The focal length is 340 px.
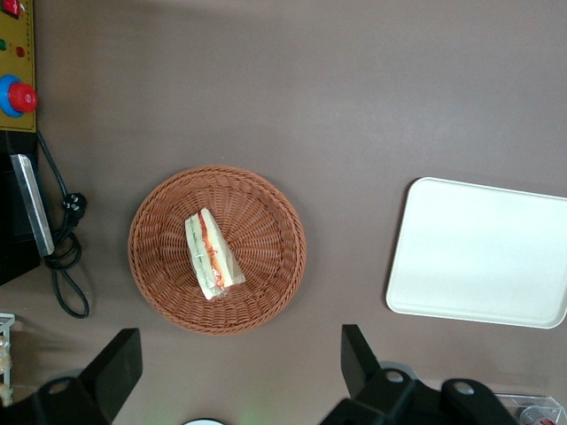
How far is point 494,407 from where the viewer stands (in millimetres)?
90

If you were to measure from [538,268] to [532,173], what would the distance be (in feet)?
0.621

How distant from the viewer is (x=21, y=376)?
0.651 m

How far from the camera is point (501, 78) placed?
59.4 cm

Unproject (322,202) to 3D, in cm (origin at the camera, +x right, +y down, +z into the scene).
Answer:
(6.7, -2.6, 61.9)

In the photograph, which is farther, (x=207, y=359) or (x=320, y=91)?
(x=207, y=359)

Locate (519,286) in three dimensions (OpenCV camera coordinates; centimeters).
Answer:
(46.0, 13.7, 67.2)

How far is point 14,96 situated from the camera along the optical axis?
487 mm

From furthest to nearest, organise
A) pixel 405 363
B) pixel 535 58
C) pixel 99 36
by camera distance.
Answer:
pixel 405 363 > pixel 535 58 > pixel 99 36

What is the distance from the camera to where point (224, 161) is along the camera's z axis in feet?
1.951

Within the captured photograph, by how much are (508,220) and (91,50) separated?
78.6 centimetres

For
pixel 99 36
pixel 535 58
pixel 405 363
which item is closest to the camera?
pixel 99 36

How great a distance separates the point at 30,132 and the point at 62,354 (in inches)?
16.14

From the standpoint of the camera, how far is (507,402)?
0.721 meters

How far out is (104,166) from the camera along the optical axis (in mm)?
585

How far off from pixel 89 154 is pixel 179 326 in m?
0.331

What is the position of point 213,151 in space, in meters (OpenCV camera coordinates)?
(-0.125, -0.112, 0.590)

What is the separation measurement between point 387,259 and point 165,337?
1.471 ft

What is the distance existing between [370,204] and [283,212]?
168mm

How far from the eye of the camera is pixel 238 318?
0.614 metres

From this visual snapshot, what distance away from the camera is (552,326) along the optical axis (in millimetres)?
694

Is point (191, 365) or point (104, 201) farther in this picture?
point (191, 365)

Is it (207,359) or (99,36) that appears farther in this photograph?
(207,359)
